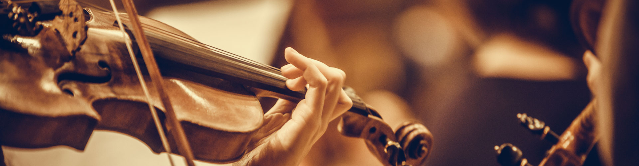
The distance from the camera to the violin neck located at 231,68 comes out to 33 cm.
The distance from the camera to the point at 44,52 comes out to 25 cm.
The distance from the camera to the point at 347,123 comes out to 42 cm.
